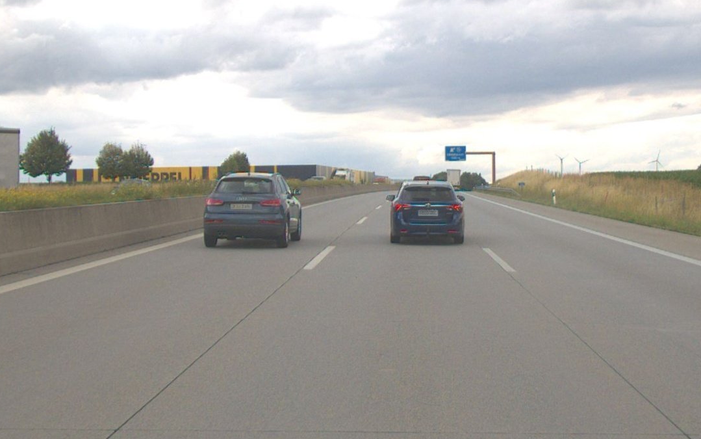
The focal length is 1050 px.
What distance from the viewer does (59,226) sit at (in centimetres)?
1914

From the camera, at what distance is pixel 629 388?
7.67m

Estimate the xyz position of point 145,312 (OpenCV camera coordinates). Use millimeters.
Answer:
(-2303, 995, 12078)

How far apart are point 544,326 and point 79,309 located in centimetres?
533

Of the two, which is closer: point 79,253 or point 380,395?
point 380,395

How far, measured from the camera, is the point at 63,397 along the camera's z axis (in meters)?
7.45

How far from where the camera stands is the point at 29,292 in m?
14.1

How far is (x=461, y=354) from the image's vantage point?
367 inches

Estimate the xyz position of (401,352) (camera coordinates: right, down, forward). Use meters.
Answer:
(0.45, 1.11, 9.24)

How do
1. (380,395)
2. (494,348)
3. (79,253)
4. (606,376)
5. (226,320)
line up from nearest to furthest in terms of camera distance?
(380,395) → (606,376) → (494,348) → (226,320) → (79,253)

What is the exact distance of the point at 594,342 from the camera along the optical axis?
987cm

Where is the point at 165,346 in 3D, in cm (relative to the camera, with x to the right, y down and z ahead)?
(-166, 109, 969)

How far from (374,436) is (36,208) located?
13.6 m

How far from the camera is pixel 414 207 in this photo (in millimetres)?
22764

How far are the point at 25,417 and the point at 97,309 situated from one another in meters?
5.58

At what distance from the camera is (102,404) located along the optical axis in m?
7.19

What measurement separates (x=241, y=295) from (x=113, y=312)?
2181 millimetres

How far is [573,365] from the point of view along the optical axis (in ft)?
28.1

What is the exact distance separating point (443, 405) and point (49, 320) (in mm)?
5700

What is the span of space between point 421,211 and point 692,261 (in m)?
5.99

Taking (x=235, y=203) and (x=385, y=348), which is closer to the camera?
(x=385, y=348)

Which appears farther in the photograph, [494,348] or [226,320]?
[226,320]

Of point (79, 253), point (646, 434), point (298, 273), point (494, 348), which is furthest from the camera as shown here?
point (79, 253)
